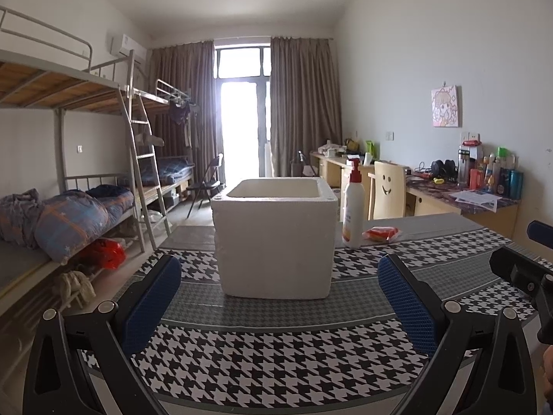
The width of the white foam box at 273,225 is 16.6cm.
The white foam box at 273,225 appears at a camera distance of 31.4cm.
